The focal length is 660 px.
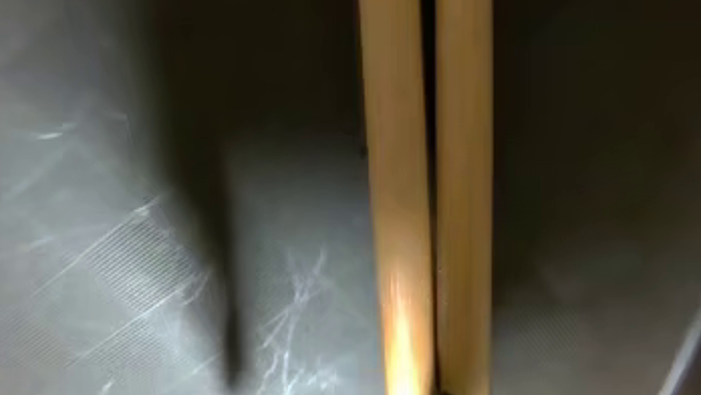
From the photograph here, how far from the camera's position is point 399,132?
82 mm

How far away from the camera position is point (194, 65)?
8.0 centimetres

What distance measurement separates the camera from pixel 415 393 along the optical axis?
9.7 centimetres

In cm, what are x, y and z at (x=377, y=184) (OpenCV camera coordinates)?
(0.3, -0.2, 8.5)

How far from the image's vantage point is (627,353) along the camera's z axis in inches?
4.04

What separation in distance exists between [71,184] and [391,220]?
0.043 metres

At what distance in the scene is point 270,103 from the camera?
8.3 centimetres

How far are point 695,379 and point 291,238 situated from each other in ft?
0.226

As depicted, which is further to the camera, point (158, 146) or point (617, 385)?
point (617, 385)

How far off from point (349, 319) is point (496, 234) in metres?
0.025

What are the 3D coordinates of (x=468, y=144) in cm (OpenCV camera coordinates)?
(1.5, -0.7, 8.3)

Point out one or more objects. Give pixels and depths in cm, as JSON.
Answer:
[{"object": "chopsticks", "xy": [395, 156], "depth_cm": 8.3}]

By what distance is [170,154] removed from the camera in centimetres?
8.5

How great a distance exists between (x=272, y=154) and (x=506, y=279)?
0.038 metres

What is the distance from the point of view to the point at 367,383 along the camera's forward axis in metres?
0.103

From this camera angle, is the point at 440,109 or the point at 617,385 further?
the point at 617,385

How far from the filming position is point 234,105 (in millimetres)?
82
